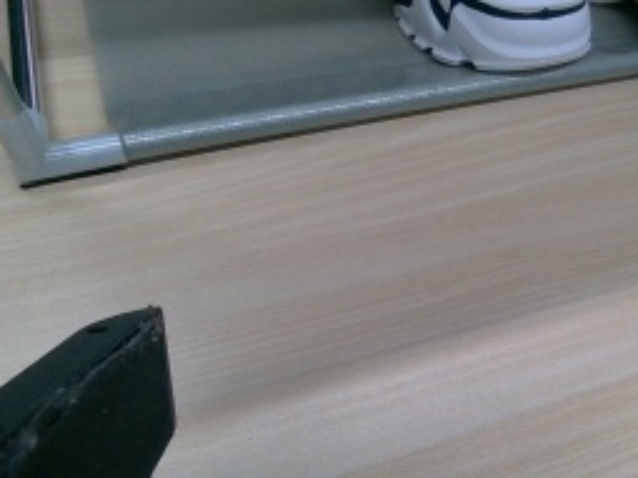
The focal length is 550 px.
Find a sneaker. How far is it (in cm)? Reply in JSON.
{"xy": [489, 33], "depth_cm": 22.7}
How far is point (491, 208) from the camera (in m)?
0.209
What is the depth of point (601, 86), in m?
0.260
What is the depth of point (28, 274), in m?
0.170
